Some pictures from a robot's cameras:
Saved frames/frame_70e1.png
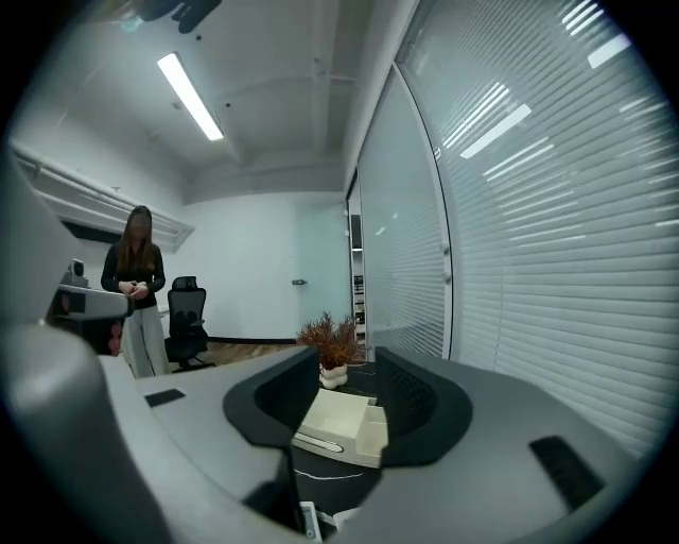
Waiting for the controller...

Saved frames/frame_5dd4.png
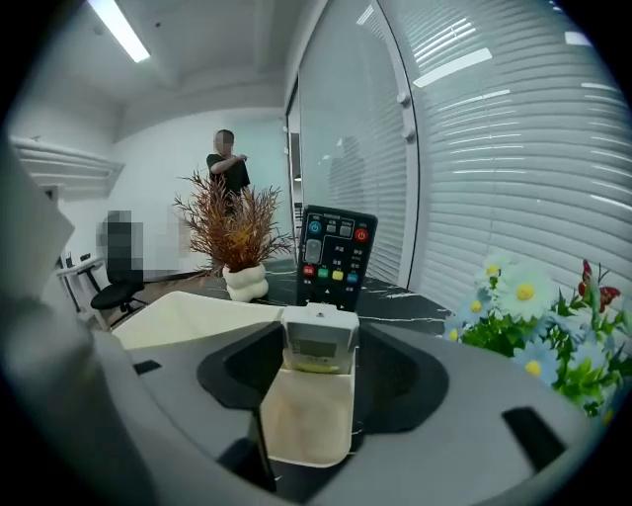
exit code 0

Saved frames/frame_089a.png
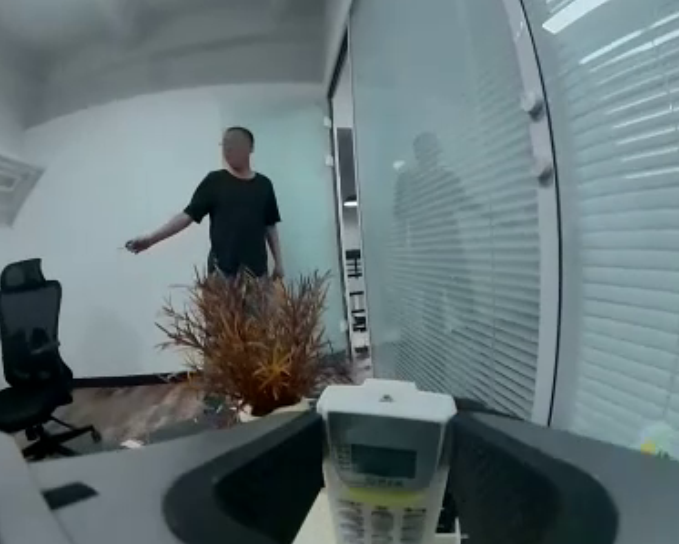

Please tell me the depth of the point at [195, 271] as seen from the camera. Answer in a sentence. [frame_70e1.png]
The picture puts the point at [195, 271] at a depth of 2.22 metres.

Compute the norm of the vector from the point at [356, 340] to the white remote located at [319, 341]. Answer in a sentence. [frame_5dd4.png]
The point at [356, 340] and the white remote located at [319, 341] are 0.02 metres apart.

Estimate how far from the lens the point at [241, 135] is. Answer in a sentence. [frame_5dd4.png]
Relative to the camera, the point at [241, 135] sits at a depth of 1.63 metres.

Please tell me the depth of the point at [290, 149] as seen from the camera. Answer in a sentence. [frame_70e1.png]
The camera sees the point at [290, 149] at a depth of 2.44 metres.

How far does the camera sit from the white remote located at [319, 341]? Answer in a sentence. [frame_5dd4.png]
The white remote located at [319, 341] sits 0.09 metres from the camera.

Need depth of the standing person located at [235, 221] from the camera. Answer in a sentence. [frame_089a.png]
The distance between the lens and the standing person located at [235, 221] is 1.46 metres.

